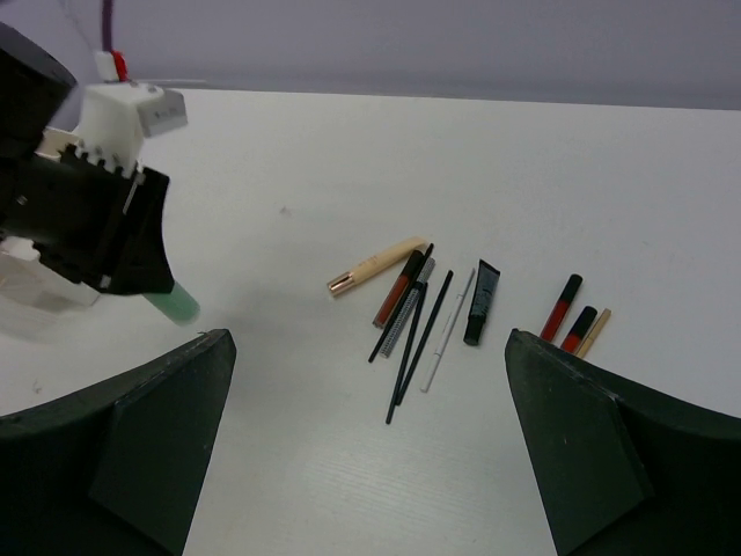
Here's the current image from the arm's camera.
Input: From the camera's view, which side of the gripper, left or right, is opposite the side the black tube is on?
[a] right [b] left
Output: b
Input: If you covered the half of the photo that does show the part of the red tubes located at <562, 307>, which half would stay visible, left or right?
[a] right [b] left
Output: b
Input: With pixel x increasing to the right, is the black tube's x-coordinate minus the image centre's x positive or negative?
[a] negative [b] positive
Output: b
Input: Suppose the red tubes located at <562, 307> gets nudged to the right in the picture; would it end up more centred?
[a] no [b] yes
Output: a
